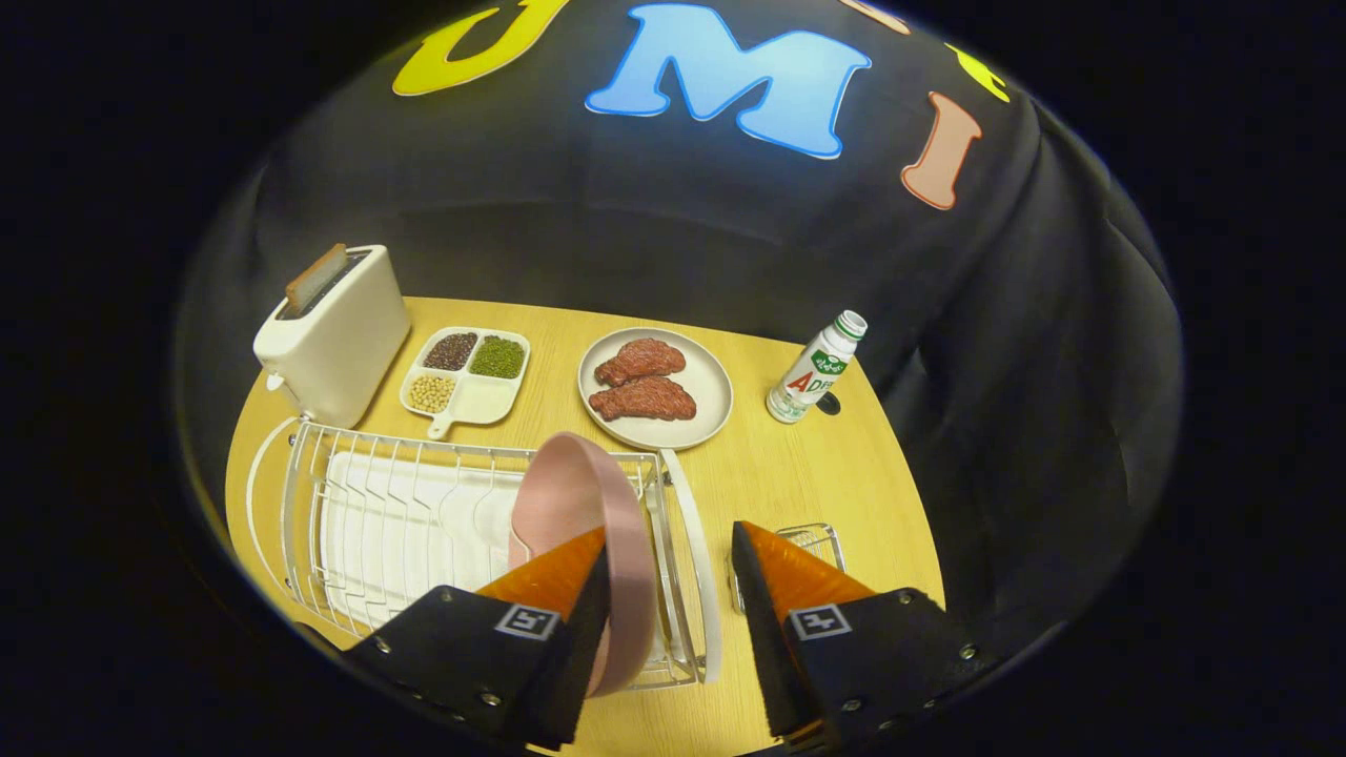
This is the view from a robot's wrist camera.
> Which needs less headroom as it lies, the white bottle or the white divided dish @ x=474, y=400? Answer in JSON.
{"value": "white divided dish"}
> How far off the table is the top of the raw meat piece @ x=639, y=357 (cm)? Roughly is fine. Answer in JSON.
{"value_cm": 3}
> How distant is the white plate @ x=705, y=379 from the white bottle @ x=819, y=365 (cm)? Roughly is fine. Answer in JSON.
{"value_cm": 17}
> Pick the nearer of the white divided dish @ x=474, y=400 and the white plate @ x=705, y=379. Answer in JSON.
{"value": "white divided dish"}
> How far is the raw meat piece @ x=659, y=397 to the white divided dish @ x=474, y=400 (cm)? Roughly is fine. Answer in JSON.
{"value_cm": 24}
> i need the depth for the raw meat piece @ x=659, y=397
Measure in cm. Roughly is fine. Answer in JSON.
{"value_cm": 44}
